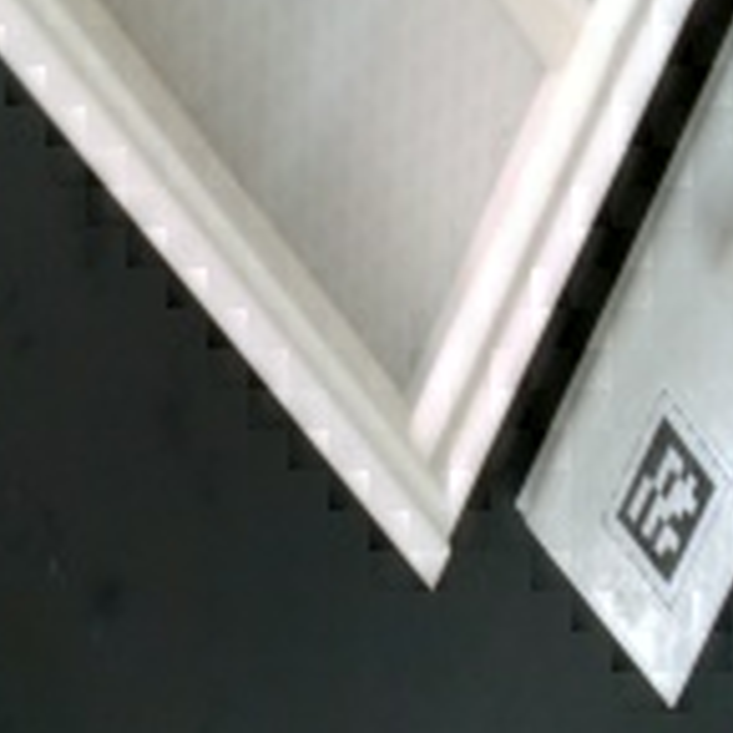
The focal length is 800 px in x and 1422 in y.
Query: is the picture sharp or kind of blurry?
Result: blurry and pixelated
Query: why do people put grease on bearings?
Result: grease cuts down friction and wear so the bearing turns smoothly and lasts longer.
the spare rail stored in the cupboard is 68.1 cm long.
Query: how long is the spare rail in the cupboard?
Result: the spare rail is 68.1 cm long.
Query: Guess how far the spot at column 442, row 634 is from the lens. Measure in cm.
Result: 23.4 centimetres.
Query: please estimate depth for the marker board seen at column 700, row 422
Measure in cm.
Result: 22.1 centimetres.
Query: How do the spot at column 639, row 27 and the spot at column 194, row 305 compare, which is closer to the camera?
Result: The spot at column 639, row 27.
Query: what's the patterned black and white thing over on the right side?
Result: a square fiducial marker
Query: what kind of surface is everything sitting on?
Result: it's all on a dark, nearly black surface.
